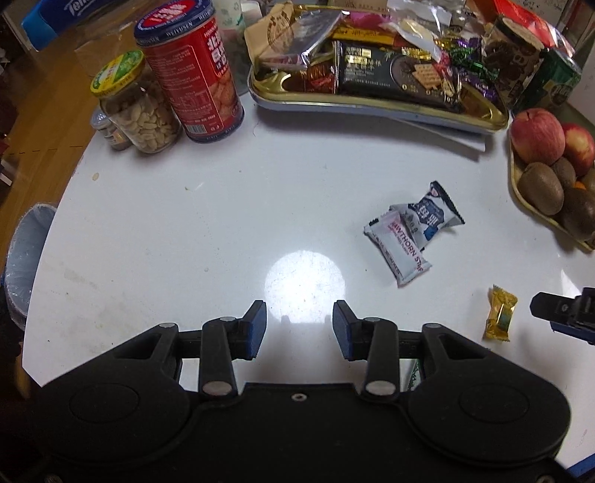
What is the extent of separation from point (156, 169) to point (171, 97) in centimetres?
9.5

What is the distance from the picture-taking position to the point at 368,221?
254 millimetres

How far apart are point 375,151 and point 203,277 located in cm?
21.7

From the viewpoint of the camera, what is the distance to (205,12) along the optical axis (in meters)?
0.158

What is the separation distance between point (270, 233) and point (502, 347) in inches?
10.14

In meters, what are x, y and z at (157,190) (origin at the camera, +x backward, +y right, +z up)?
(-0.278, -0.161, 0.058)

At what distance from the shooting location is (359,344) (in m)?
0.099

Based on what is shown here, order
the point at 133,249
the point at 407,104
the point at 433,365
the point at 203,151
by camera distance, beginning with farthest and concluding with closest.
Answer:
the point at 203,151 → the point at 133,249 → the point at 407,104 → the point at 433,365

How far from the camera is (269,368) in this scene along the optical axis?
216 millimetres

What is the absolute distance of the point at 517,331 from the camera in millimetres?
208

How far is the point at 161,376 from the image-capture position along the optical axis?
0.197 ft

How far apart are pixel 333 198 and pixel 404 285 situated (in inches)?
4.16

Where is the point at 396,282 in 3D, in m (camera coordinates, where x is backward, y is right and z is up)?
(-0.234, 0.085, -0.037)

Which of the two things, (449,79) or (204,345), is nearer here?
(204,345)

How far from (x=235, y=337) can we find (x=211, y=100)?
0.233 m

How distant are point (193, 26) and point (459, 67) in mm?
290

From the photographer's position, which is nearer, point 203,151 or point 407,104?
point 407,104

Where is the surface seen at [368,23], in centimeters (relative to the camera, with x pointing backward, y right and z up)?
(-24.3, 7.9, 25.5)

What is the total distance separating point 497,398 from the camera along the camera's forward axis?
0.045 metres

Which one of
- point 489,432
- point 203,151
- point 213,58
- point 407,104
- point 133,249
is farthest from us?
point 203,151

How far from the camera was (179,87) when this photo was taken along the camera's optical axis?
21.1cm

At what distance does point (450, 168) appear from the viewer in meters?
0.269

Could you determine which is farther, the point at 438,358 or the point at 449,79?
the point at 449,79
